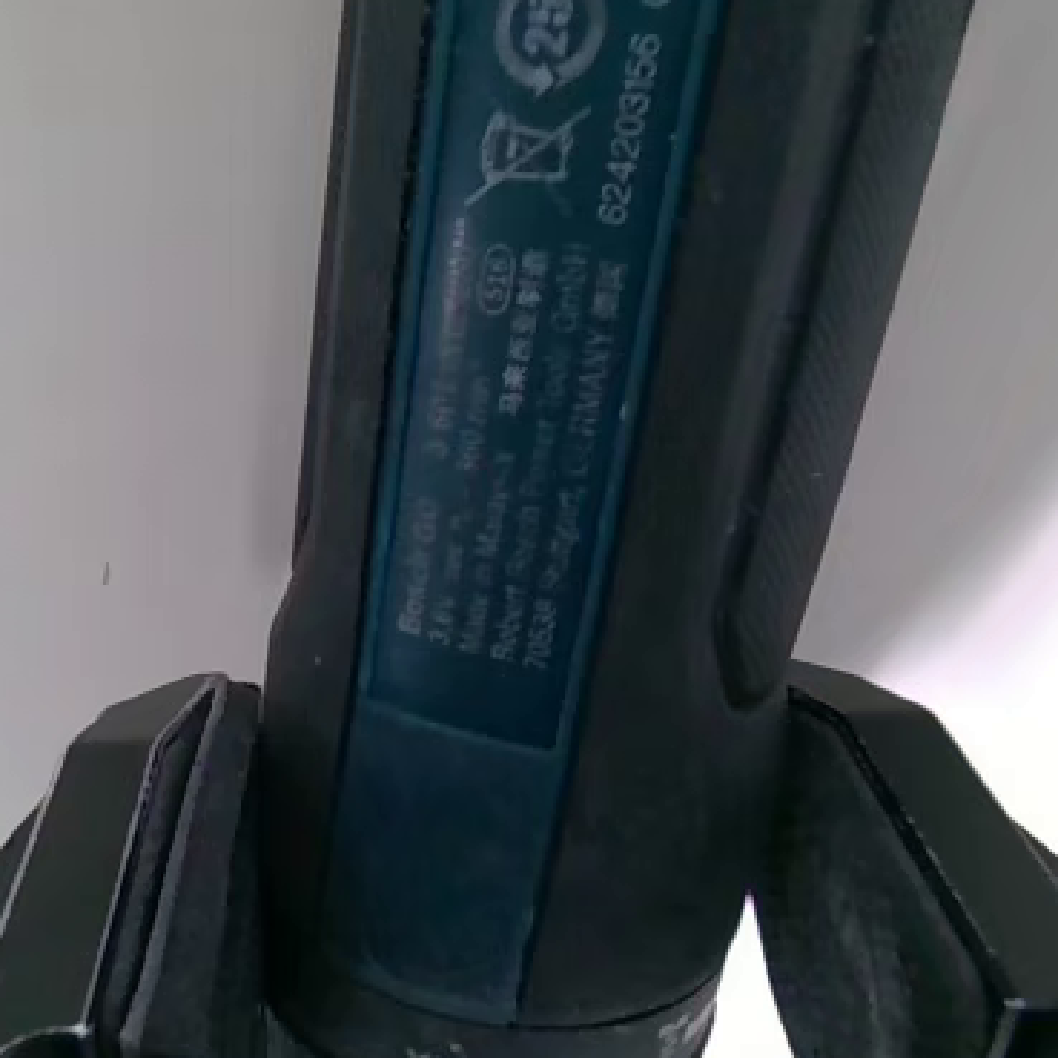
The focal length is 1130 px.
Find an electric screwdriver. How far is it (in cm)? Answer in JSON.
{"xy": [620, 202], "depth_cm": 6.0}
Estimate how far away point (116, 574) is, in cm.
10.2
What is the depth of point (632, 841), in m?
0.073
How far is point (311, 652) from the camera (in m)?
0.075
